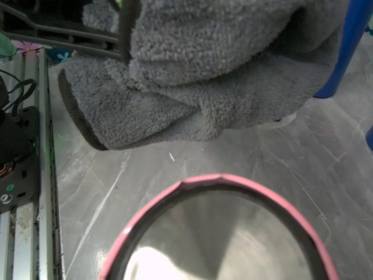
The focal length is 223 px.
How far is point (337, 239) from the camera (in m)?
0.277
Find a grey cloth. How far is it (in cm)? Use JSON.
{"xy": [221, 60], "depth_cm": 8.6}
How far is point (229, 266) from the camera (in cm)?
7.0
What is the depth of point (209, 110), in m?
0.110
